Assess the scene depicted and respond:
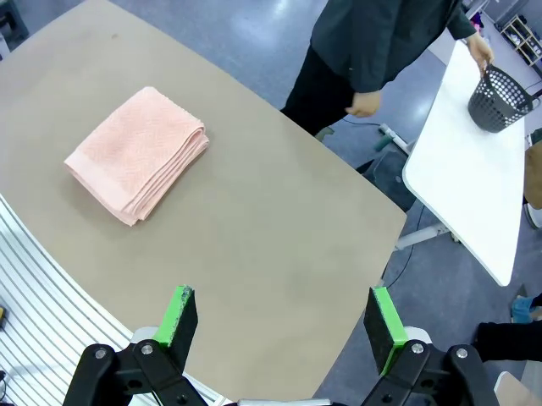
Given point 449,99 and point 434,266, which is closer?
point 449,99

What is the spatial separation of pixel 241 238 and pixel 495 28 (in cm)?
501.6

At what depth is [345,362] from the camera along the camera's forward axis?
4.830 feet

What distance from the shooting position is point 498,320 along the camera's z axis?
1.845m

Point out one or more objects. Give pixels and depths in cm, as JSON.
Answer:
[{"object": "towel", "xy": [137, 152], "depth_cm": 55.2}]

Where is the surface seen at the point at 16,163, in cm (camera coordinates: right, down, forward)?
(-58.1, -10.1, 51.4)

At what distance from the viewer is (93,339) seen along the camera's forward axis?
1.557 ft

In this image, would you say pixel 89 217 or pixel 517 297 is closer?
pixel 89 217

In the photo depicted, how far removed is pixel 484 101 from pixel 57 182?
4.588ft

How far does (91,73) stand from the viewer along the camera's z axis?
63.1cm

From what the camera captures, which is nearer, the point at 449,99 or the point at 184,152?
the point at 184,152

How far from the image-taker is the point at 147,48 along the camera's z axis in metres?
0.695

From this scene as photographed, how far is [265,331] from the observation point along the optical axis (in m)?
0.567

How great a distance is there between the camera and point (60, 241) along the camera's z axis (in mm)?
506

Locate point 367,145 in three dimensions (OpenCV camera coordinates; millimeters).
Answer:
(637, -420, 1939)

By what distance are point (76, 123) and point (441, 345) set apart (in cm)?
217.0

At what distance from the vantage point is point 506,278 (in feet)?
2.706

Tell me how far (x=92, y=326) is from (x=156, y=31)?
0.764 metres
